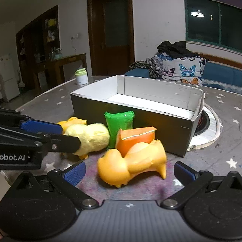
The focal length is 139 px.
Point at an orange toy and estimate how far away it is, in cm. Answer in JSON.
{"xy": [133, 162], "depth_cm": 16.8}
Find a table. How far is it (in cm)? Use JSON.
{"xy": [241, 134], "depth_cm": 26.1}
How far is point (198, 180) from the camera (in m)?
0.07
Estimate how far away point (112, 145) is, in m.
0.23
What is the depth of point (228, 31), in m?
1.56
